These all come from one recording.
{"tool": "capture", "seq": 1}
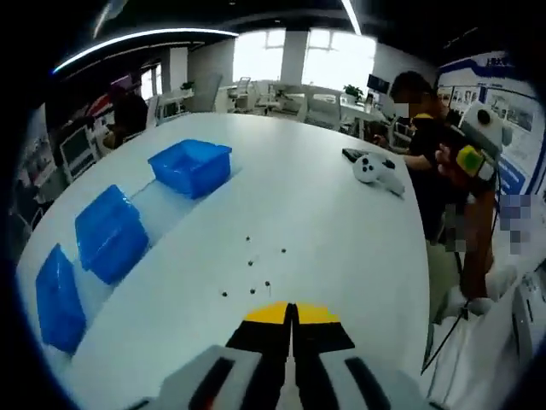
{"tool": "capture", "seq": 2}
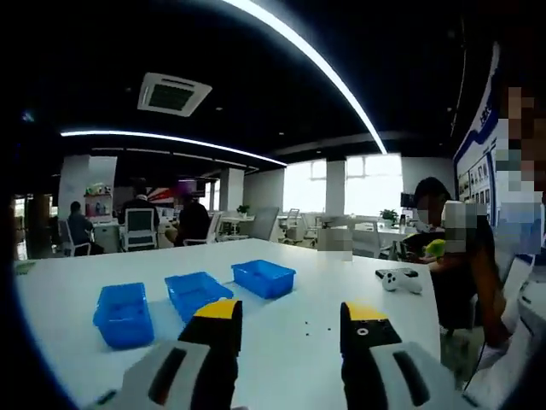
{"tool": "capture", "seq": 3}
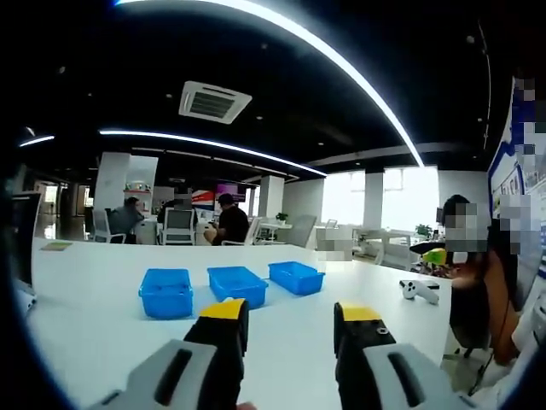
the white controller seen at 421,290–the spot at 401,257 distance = 165.9 centimetres
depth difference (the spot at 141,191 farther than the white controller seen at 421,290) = 237.6 centimetres
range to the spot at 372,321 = 7.5 centimetres
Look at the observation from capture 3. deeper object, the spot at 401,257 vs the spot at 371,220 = The spot at 371,220
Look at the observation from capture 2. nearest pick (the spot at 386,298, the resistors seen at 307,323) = The resistors seen at 307,323
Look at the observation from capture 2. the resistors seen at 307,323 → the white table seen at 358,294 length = 19.6 centimetres
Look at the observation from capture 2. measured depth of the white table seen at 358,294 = 44.5 centimetres
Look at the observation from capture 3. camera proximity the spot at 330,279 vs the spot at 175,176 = The spot at 330,279
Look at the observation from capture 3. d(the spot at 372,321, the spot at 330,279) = 60.8 centimetres
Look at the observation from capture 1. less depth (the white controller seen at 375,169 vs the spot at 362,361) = The spot at 362,361
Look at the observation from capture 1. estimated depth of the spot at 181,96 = 259.8 centimetres
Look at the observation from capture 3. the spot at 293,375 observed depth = 18.9 centimetres
